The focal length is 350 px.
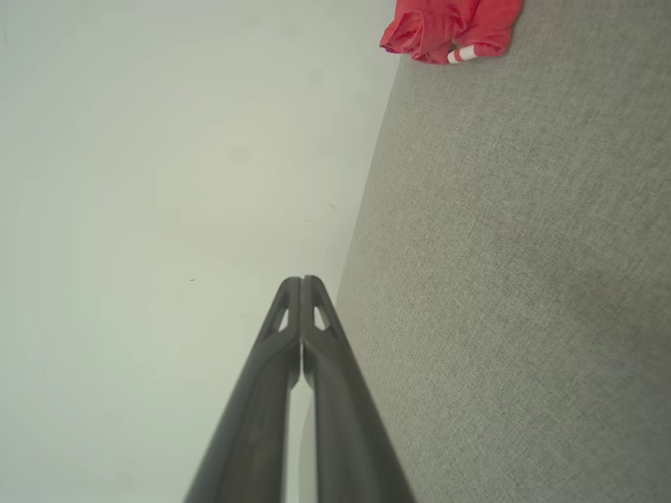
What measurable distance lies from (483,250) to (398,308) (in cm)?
11.4

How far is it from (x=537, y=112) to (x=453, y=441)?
0.191 m

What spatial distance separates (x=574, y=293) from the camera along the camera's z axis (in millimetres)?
150

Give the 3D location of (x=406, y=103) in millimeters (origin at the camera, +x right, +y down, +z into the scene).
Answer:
(72, -151, 366)

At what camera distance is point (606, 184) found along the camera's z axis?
0.144 m

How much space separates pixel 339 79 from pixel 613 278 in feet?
1.608

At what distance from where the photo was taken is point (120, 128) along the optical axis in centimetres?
48.9

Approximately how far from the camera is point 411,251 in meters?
0.296

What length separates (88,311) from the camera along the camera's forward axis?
550 mm

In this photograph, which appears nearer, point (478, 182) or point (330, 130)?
point (478, 182)

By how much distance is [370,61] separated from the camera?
1.729 ft

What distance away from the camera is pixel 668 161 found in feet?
0.407

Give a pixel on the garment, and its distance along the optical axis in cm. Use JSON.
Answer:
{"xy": [450, 28], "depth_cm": 22.8}

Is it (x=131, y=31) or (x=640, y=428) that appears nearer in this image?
(x=640, y=428)

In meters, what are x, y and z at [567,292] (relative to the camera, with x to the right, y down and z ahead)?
(0.101, 0.018, 0.153)

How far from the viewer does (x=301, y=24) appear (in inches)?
19.63

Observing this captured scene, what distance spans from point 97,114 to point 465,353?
1.846 feet

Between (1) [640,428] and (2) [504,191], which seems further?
(2) [504,191]
